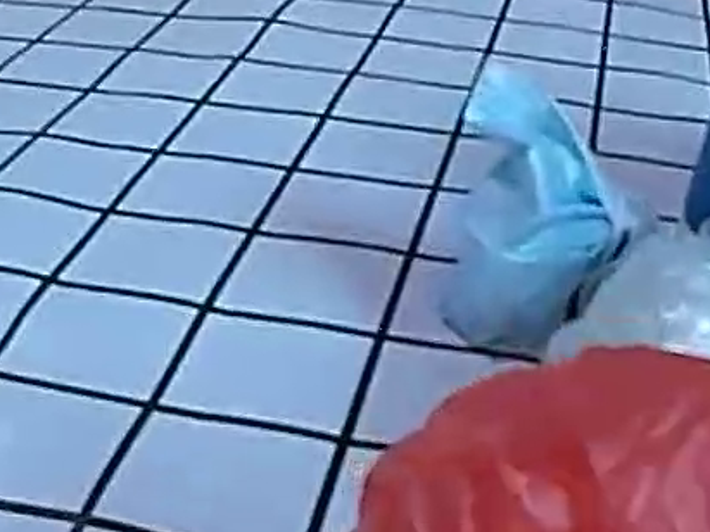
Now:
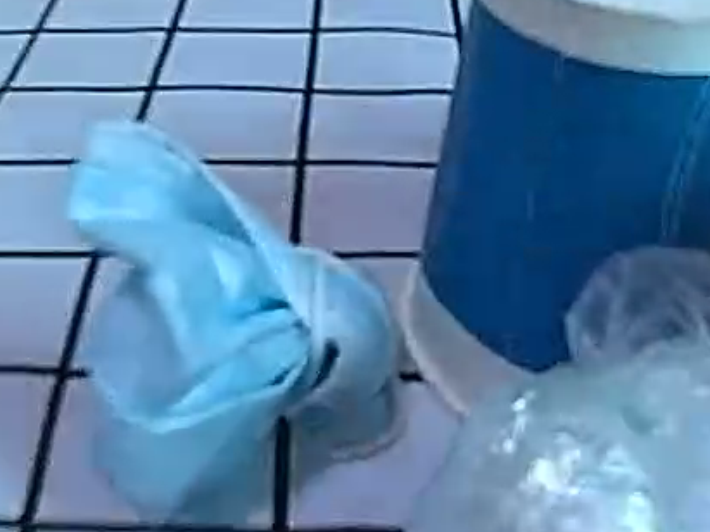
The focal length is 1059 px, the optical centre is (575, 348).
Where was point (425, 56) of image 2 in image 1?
[689, 95]
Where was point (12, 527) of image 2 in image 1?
[371, 337]
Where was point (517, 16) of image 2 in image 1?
out of view
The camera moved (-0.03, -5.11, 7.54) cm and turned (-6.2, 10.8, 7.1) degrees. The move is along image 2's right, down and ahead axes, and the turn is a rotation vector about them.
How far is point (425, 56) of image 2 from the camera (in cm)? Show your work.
Match in image 1: (689, 95)
Lens distortion: too large to triangulate
Estimated depth ~ 30.8 cm
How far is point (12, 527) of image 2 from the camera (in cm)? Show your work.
Match in image 1: (371, 337)
Lens distortion: too large to triangulate
Estimated depth ~ 16.2 cm
